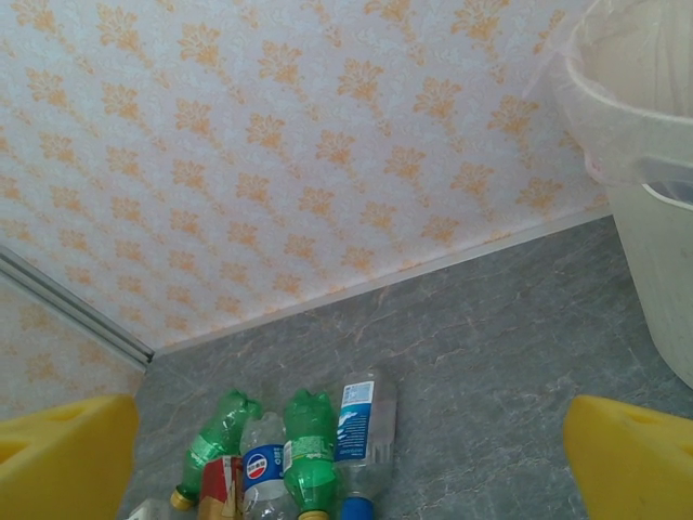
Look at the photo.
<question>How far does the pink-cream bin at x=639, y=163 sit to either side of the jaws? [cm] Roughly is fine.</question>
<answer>right by 15</answer>
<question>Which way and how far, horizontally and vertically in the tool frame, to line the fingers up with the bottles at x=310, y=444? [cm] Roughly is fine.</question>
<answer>left by 5 / down by 32</answer>
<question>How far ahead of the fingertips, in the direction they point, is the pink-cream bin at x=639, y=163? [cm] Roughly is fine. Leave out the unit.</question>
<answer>15</answer>
